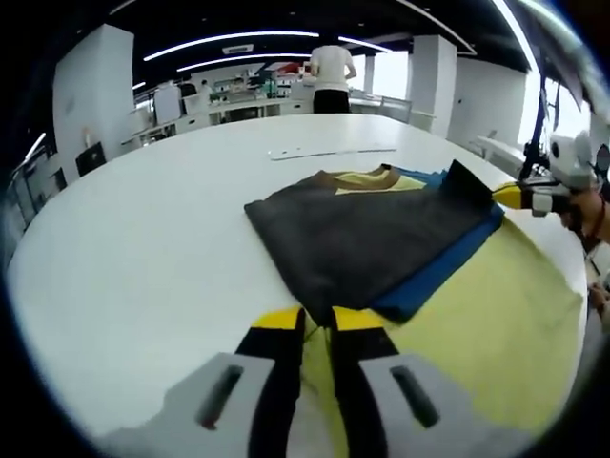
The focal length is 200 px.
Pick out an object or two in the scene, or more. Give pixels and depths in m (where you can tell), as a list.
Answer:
- garment (367, 243): 0.171 m
- thin pale strip (329, 152): 0.391 m
- person (332, 76): 1.641 m
- white round table (143, 239): 0.177 m
- yellow template (477, 324)

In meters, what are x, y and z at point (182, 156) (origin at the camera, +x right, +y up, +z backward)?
(-0.343, 0.177, -0.422)

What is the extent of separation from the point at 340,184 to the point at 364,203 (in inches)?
2.07

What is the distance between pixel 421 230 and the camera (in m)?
0.188

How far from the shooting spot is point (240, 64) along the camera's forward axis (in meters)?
4.410

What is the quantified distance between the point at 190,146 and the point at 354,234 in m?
0.572

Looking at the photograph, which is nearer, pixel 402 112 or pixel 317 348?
pixel 317 348

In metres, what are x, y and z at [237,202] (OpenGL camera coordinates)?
(-0.094, 0.026, -0.236)

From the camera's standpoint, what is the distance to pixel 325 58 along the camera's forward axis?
1.528 m

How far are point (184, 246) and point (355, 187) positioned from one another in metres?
0.219

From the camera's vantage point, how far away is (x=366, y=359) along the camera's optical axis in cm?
6.1

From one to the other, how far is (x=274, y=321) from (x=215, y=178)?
0.274m

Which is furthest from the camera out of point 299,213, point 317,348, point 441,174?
point 441,174

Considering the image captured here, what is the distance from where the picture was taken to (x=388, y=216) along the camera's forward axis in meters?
0.208

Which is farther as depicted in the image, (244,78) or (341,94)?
(244,78)

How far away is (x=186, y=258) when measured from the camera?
0.161 metres

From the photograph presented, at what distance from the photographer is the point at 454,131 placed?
369.3 centimetres

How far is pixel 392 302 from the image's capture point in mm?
125
